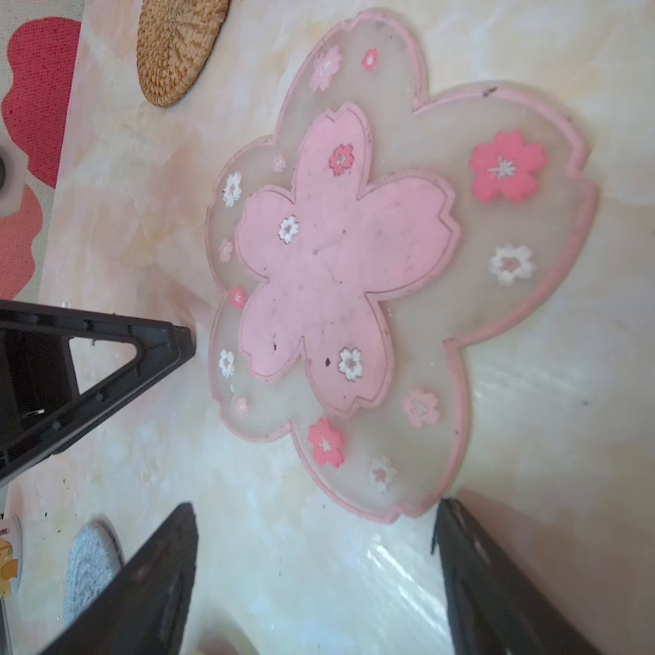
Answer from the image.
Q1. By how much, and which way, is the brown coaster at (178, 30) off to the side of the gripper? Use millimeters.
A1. Left: 81 mm.

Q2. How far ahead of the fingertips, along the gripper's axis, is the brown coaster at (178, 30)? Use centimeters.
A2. 20.1 cm.

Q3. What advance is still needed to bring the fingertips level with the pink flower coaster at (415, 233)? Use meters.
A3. 0.045 m.

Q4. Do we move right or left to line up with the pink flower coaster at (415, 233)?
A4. Right.

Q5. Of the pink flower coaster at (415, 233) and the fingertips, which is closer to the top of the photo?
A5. The pink flower coaster at (415, 233).

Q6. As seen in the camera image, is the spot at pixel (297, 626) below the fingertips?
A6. Yes.

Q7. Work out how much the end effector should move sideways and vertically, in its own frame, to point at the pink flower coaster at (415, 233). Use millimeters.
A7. Right: 29 mm, up: 61 mm.

